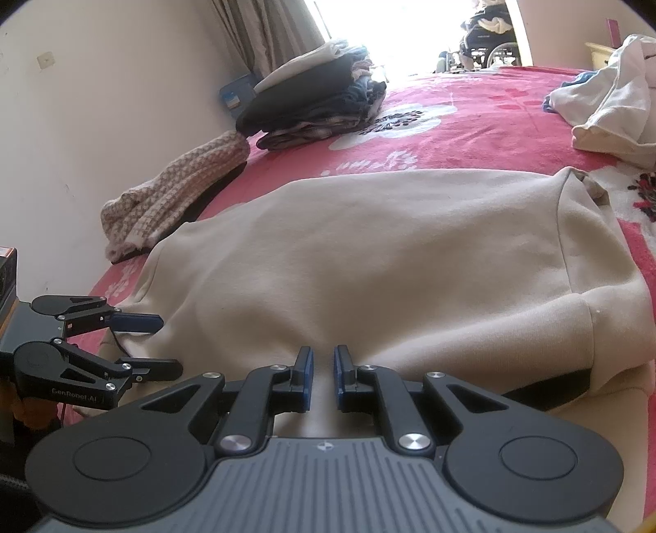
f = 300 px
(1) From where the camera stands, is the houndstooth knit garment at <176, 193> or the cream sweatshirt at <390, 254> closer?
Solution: Of the houndstooth knit garment at <176, 193> and the cream sweatshirt at <390, 254>, the lower depth value goes to the cream sweatshirt.
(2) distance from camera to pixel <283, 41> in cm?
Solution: Relative to the camera, pixel <283, 41> sits at a depth of 138.6 cm.
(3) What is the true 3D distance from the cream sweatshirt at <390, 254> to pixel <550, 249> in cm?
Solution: The straight-line distance between the cream sweatshirt at <390, 254> and pixel <550, 249> is 9.8 cm.
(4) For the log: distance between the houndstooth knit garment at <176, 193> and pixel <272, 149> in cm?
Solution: The direct distance between the houndstooth knit garment at <176, 193> and pixel <272, 149> works out to 24.0 cm.
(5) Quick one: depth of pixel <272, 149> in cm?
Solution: The depth of pixel <272, 149> is 60.7 cm.
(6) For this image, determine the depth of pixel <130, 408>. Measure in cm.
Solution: The image puts pixel <130, 408> at a depth of 6.0 cm.
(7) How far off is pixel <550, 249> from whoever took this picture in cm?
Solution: Seen from the camera, pixel <550, 249> lies at a depth of 14.1 cm.
